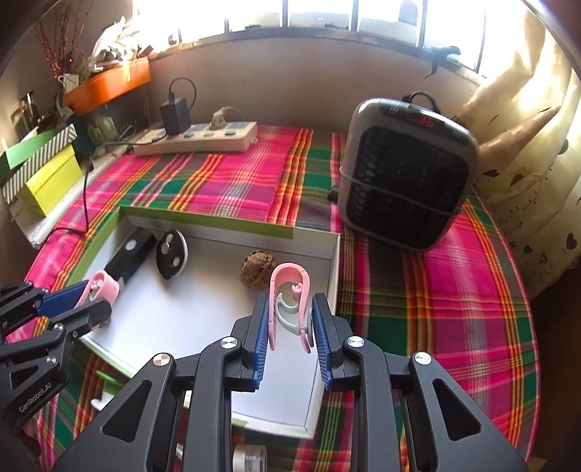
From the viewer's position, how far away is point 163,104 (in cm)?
30.0

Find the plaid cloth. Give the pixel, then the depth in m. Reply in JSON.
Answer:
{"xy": [454, 290], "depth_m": 0.178}

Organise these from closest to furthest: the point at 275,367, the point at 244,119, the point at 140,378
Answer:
the point at 140,378, the point at 275,367, the point at 244,119

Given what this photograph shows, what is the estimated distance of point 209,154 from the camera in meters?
0.330

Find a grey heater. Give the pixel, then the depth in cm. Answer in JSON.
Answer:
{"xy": [406, 174], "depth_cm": 15.1}

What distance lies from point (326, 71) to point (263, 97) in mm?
150

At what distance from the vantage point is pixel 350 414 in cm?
11.8

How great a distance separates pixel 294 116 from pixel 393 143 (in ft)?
1.185

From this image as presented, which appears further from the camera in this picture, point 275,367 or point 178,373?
point 275,367

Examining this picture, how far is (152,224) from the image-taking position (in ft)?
0.688

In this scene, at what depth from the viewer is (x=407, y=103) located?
133 millimetres

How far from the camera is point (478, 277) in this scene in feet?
0.612

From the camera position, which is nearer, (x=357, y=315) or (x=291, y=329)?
(x=291, y=329)

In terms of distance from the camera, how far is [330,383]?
6.2 cm

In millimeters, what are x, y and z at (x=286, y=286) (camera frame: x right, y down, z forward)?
(-1, 23, 120)

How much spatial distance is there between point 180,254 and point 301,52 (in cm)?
43.4

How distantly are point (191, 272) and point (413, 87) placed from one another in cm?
48.5

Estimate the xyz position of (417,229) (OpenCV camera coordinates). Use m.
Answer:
(0.115, -0.013, 0.175)

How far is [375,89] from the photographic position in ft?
1.116
